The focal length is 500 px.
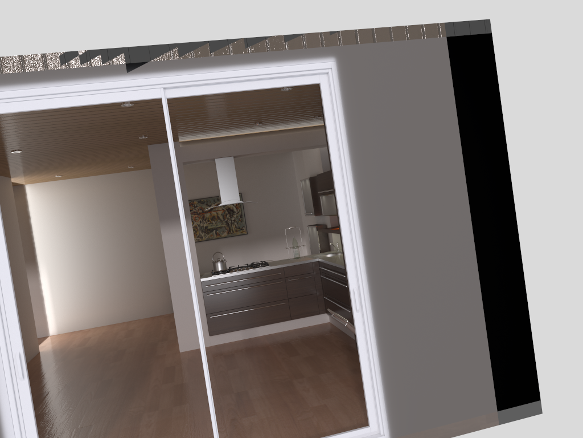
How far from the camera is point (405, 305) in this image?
3.49m

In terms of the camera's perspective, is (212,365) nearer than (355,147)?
No

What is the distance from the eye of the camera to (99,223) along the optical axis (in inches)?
359

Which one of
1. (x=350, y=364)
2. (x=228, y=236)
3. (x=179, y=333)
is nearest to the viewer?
(x=350, y=364)

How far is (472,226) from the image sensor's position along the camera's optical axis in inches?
142

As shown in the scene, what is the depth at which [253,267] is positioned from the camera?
268 inches

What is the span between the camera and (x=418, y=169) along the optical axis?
351cm

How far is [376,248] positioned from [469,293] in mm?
779

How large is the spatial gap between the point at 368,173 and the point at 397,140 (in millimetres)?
314

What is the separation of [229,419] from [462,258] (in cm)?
230

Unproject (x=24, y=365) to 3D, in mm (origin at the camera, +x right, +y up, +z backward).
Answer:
(-1596, -872, -3015)

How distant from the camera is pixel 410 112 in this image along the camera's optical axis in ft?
11.5

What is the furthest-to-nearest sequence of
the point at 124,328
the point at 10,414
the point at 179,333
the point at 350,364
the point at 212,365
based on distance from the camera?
the point at 124,328, the point at 179,333, the point at 212,365, the point at 350,364, the point at 10,414

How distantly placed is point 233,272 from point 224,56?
385 cm

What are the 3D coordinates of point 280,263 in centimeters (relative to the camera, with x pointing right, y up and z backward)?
(-14, -61, -695)

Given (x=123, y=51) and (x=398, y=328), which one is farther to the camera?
(x=398, y=328)

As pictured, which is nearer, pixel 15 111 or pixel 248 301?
pixel 15 111

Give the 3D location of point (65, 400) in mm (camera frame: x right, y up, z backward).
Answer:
(-2371, -1905, -5303)

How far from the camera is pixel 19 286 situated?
7.35m

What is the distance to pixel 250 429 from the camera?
13.0ft

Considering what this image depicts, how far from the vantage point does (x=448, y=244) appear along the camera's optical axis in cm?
356

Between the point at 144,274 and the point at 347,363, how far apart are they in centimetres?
528

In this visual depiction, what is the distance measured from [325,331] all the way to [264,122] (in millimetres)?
2748
